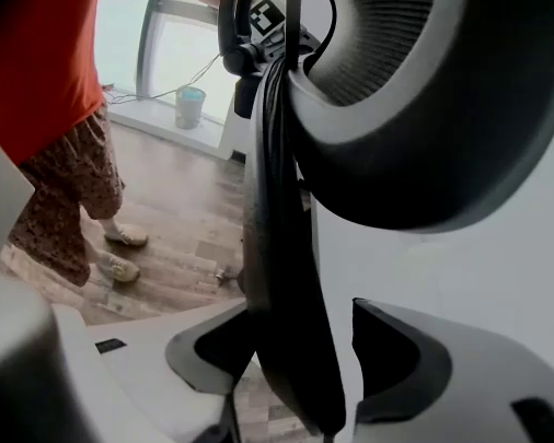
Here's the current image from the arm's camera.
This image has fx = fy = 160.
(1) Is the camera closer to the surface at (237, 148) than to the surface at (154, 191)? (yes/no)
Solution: No.
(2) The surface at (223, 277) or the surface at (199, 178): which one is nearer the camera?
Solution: The surface at (223, 277).
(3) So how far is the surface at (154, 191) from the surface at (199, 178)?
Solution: Around 32.8 cm.
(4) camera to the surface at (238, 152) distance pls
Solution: Around 138.7 cm.
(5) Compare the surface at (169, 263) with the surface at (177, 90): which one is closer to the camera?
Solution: The surface at (169, 263).
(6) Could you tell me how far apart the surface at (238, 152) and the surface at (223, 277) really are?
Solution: Around 102.4 cm.
